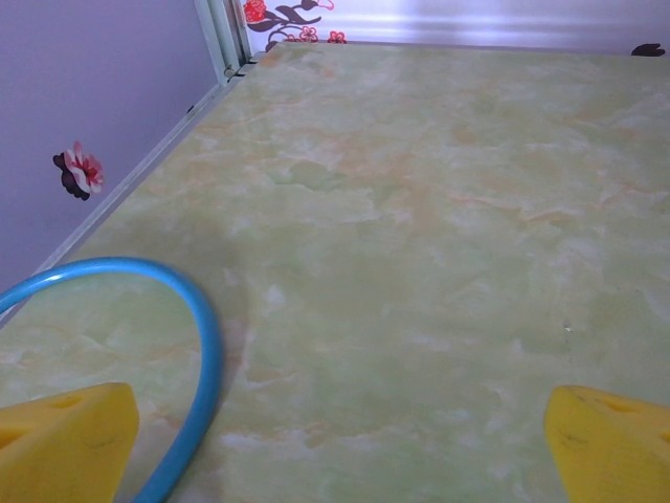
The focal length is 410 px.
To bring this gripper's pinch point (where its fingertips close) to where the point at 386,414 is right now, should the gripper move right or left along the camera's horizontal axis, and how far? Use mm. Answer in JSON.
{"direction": "right", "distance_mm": 20}

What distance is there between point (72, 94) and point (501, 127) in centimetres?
31.8

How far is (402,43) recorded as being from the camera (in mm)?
406

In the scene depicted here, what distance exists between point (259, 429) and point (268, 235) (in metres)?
0.110

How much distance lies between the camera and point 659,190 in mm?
237

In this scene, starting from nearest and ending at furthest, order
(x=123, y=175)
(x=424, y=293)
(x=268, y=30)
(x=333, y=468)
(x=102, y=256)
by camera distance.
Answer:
(x=333, y=468) → (x=424, y=293) → (x=102, y=256) → (x=123, y=175) → (x=268, y=30)

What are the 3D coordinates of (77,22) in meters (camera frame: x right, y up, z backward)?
(-0.189, 0.168, -0.299)

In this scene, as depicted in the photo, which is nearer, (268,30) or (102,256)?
(102,256)

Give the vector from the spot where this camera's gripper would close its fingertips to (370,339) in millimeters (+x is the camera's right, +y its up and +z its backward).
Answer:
(15, -10, -93)

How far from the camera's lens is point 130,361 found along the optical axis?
0.191 meters

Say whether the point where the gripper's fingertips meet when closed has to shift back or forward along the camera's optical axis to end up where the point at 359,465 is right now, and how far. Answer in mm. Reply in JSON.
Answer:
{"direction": "forward", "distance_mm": 57}

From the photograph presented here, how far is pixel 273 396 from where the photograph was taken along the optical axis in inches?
6.83

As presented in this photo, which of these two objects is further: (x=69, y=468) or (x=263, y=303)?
(x=263, y=303)

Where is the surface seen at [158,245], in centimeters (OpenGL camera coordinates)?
(-10.4, 0.3, -24.1)

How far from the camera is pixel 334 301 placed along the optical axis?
204 mm

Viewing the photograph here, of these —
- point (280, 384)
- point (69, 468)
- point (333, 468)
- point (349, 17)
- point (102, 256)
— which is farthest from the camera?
point (349, 17)

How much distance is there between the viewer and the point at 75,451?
2.91 inches

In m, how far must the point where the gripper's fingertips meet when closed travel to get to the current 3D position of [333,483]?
0.077

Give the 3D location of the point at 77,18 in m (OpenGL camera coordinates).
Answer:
(-0.189, 0.171, -0.299)

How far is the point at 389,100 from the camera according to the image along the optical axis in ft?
1.091

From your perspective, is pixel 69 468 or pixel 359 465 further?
pixel 359 465

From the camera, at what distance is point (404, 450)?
0.508 feet

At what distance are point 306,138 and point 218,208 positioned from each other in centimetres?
8.8

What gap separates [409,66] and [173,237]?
0.260 m

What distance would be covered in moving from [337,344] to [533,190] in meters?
0.153

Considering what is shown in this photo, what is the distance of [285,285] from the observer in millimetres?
213

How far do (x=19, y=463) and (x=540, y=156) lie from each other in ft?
0.949
